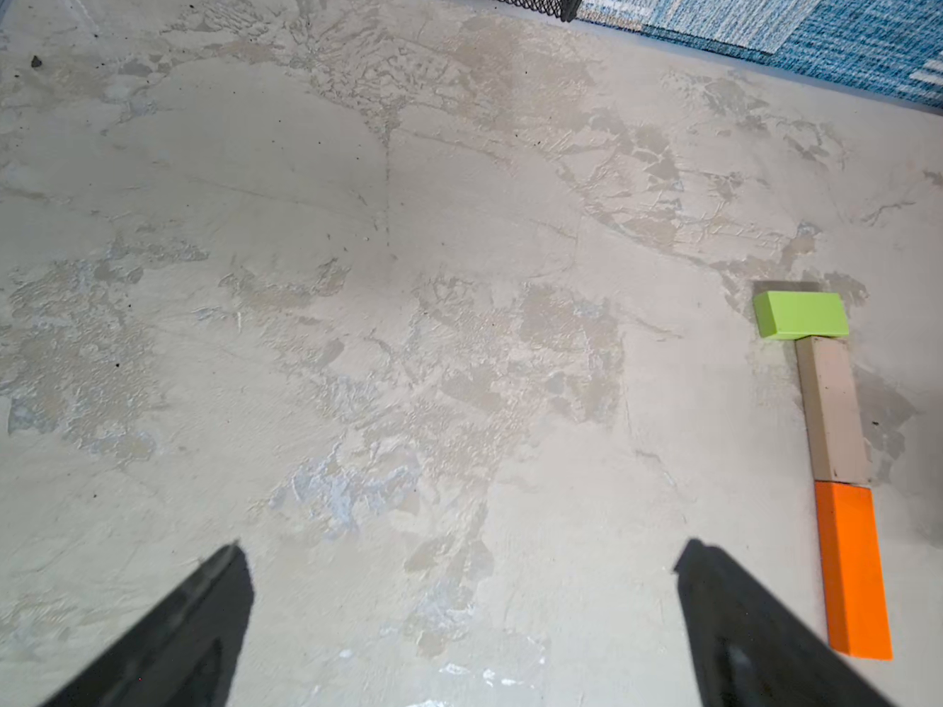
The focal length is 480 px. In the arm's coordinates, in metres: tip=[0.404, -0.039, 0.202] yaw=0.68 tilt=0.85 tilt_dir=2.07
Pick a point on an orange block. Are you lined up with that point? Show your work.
Orange block: at (849, 547)
Spot straight below the gripper: (419, 525)
Gap right in the image ≈ 0.262 m
Gap up in the image ≈ -0.014 m
Image right, in the arm's axes = (cos(yaw), sin(yaw)) = (cos(0.68), sin(0.68)) = (0.778, 0.629)
Image up, in the arm's axes = (-sin(yaw), cos(yaw)) = (-0.629, 0.778)
Move = gap right × image right + gap up × image up = 0.262 × (0.778, 0.629) + (-0.014) × (-0.629, 0.778) = (0.213, 0.154) m
New position = tip + move = (0.404, -0.039) + (0.213, 0.154) = (0.617, 0.115) m
Length of the move = √(0.213² + 0.154²) = 0.263 m
Lined up (within 0.02 m)? 0.263 ≥ 0.02, so no
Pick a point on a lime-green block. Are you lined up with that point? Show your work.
Lime-green block: at (793, 314)
Spot straight below the gripper: (419, 525)
Gap right in the image ≈ 0.251 m
Gap up in the image ≈ 0.124 m
Image right, in the arm's axes = (cos(yaw), sin(yaw)) = (cos(0.68), sin(0.68)) = (0.778, 0.629)
Image up, in the arm's axes = (-sin(yaw), cos(yaw)) = (-0.629, 0.778)
Move = gap right × image right + gap up × image up = 0.251 × (0.778, 0.629) + 0.124 × (-0.629, 0.778) = (0.117, 0.254) m
New position = tip + move = (0.404, -0.039) + (0.117, 0.254) = (0.521, 0.215) m
Length of the move = √(0.117² + 0.254²) = 0.280 m
Lined up (within 0.02 m)? 0.280 ≥ 0.02, so no
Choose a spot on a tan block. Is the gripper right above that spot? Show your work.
Tan block: at (840, 461)
Spot straight below the gripper: (419, 525)
Gap right in the image ≈ 0.270 m
Gap up in the image ≈ 0.033 m
Image right, in the arm's axes = (cos(yaw), sin(yaw)) = (cos(0.68), sin(0.68)) = (0.778, 0.629)
Image up, in the arm's axes = (-sin(yaw), cos(yaw)) = (-0.629, 0.778)
Move = gap right × image right + gap up × image up = 0.270 × (0.778, 0.629) + 0.033 × (-0.629, 0.778) = (0.189, 0.196) m
New position = tip + move = (0.404, -0.039) + (0.189, 0.196) = (0.593, 0.157) m
Length of the move = √(0.189² + 0.196²) = 0.272 m
Lined up (within 0.02 m)? 0.272 ≥ 0.02, so no
